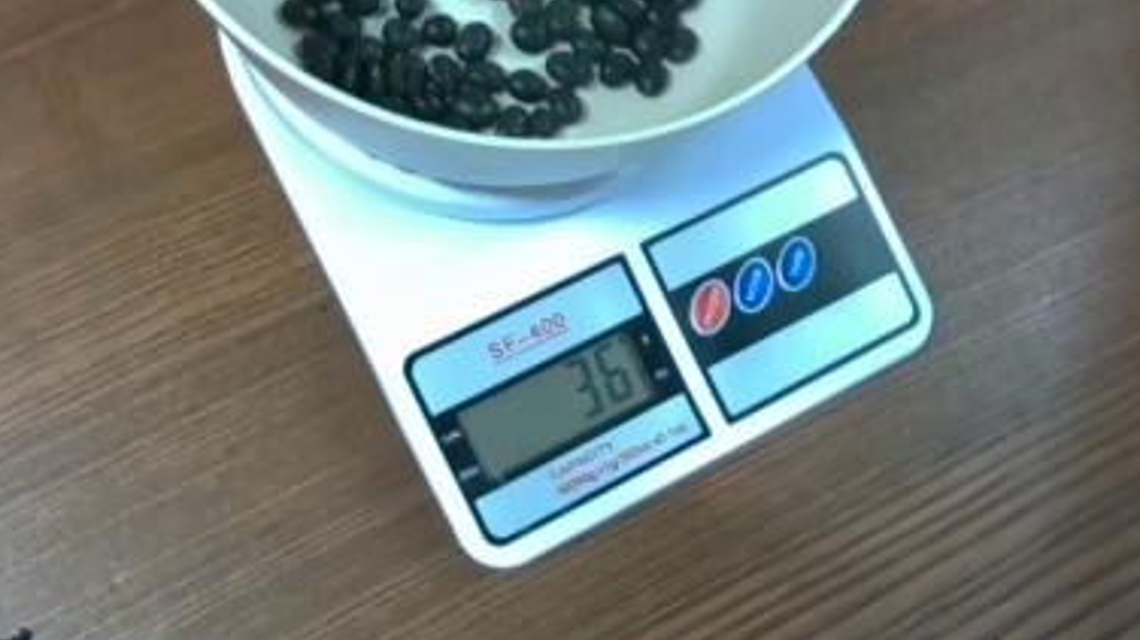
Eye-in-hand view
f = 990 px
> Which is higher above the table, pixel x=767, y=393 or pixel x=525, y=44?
Pixel x=525, y=44.
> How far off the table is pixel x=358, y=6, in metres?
0.045m.
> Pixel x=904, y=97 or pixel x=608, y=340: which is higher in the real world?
Pixel x=608, y=340.
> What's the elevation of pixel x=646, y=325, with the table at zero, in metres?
0.021m.
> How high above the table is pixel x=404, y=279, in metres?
0.023m.
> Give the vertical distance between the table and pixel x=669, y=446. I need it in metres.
0.017m.
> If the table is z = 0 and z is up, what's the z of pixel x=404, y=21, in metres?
0.044m.
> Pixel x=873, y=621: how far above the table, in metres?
0.000m.
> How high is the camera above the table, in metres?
0.276m.
